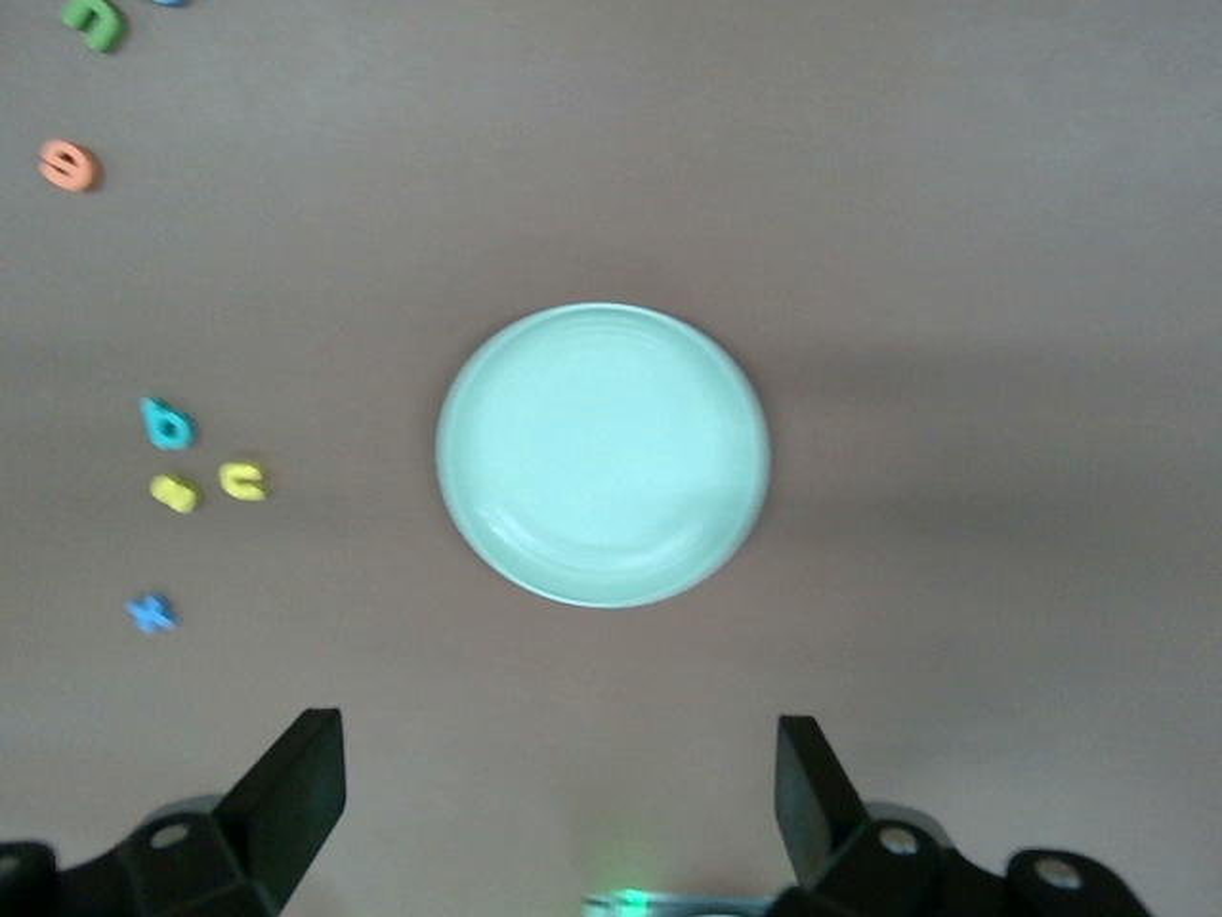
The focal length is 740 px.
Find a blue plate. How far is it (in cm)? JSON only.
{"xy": [604, 434], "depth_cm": 46.8}
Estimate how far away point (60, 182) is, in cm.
42.3
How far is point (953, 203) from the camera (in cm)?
42.2
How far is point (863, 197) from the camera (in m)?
0.423
